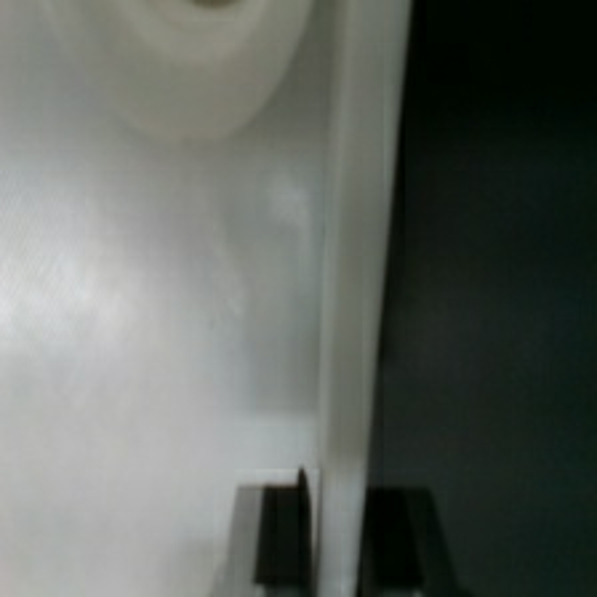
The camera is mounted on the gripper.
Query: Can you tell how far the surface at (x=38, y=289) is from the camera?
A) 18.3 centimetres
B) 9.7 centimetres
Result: B) 9.7 centimetres
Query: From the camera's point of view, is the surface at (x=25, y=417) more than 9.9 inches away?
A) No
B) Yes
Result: A) No
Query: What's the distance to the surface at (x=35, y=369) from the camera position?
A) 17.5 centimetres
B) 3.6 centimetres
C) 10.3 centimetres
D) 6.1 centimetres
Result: C) 10.3 centimetres
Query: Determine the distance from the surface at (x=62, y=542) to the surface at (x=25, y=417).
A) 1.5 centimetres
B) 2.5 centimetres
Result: B) 2.5 centimetres
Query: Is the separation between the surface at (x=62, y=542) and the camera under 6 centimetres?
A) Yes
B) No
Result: B) No
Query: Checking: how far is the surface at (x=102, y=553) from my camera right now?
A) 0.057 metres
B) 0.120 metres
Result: B) 0.120 metres
